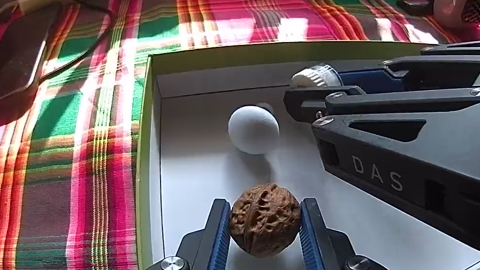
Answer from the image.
Width of the white ball-shaped knob at (254,130) please. Report lengths in m. Just the number.
Answer:
0.025
What's the grasp width for the walnut at (264,221), in m? Just the number.
Answer:
0.029
The shallow white box at (190,165) from the walnut at (264,221), distance, in m? Just the number.
Answer:
0.059
Which is nearest the camera out of the walnut at (264,221) and the white ball-shaped knob at (254,130)?
Answer:
walnut
Checking: how far is the shallow white box at (190,165) from my camera right now, in m? Just the number.
Answer:
0.150
